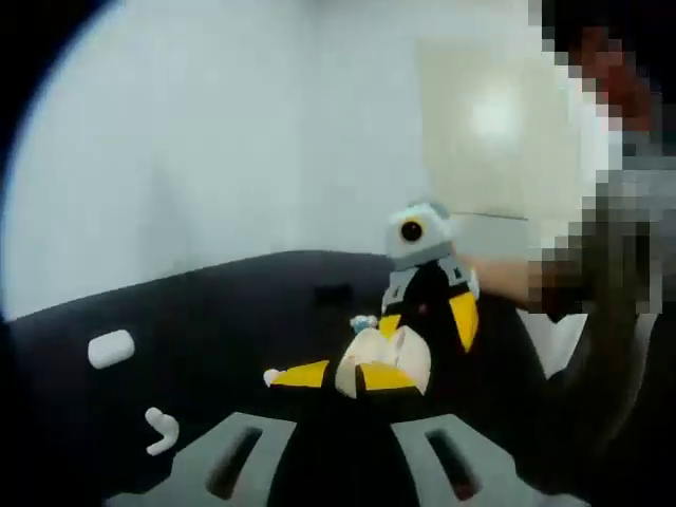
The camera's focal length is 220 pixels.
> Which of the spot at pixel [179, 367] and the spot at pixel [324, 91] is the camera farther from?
The spot at pixel [324, 91]
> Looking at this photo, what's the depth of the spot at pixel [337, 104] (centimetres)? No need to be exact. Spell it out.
Seventy-one centimetres
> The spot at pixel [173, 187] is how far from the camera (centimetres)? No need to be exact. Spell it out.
Forty-two centimetres
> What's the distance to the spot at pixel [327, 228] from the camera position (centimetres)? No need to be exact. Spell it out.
Eighty-three centimetres
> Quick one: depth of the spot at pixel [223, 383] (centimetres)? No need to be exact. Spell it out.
Thirteen centimetres
